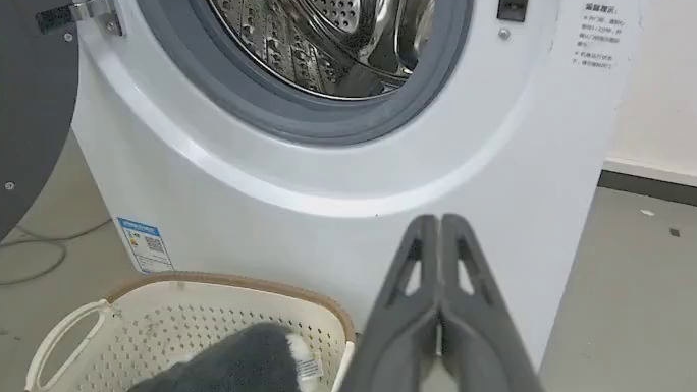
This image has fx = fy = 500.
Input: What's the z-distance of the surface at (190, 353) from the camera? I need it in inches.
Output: 26.3 in
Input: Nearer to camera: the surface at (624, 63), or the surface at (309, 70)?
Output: The surface at (624, 63)
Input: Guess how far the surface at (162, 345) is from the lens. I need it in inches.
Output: 26.6 in
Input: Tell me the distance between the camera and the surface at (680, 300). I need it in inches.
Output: 28.4 in
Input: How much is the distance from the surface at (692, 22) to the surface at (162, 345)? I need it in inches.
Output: 35.9 in
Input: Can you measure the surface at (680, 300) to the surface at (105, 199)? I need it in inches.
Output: 34.0 in
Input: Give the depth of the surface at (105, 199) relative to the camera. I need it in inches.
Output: 28.8 in
